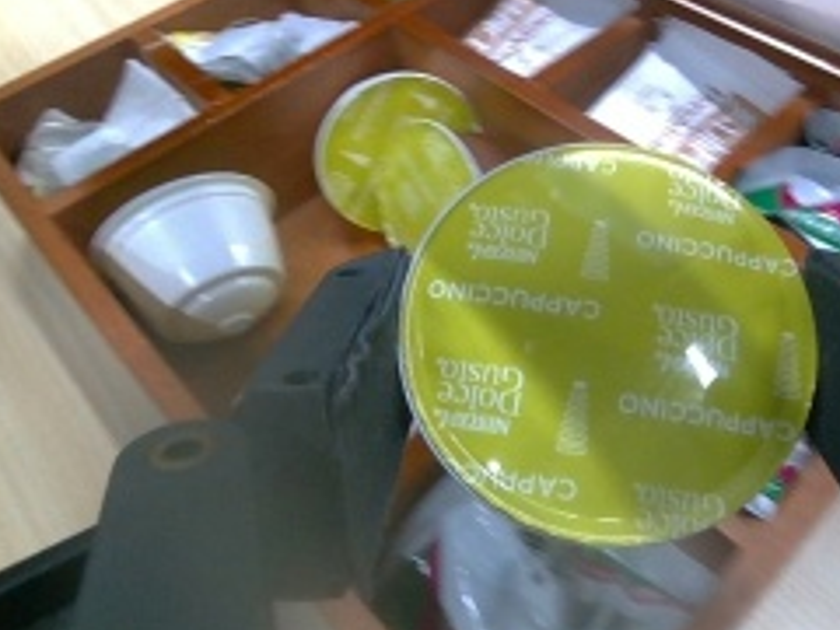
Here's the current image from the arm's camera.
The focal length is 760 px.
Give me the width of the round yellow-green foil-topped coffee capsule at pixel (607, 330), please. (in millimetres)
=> 47
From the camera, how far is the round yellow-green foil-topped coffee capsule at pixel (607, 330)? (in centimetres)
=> 8.6
